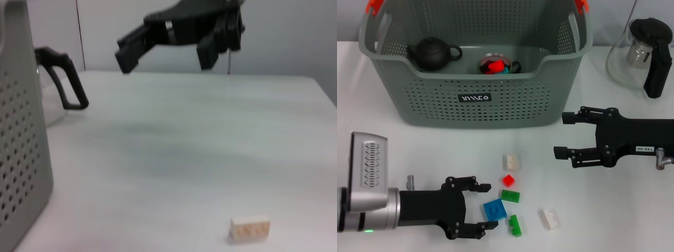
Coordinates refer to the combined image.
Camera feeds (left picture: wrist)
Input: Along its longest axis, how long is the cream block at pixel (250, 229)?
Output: 3.2 cm
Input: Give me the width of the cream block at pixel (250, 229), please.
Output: 1.8 cm
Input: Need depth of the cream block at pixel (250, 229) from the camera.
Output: 26.9 cm
